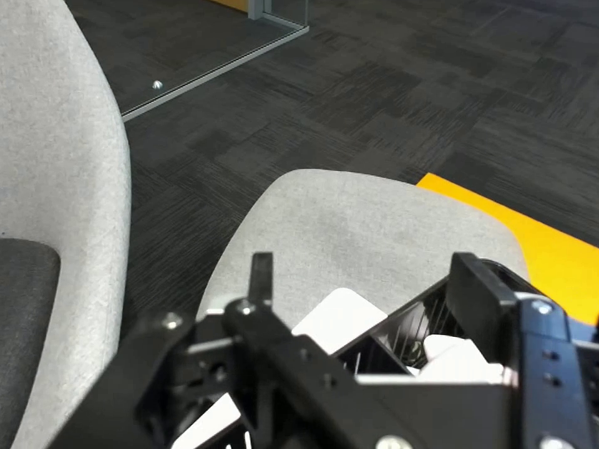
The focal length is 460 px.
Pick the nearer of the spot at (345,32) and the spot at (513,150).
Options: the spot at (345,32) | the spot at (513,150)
the spot at (513,150)
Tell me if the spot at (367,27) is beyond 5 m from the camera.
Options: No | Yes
No
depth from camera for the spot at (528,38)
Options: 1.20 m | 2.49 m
2.49 m
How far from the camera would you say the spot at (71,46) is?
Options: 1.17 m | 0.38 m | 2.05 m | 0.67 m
0.67 m
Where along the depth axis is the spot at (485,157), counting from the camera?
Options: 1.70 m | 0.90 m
1.70 m
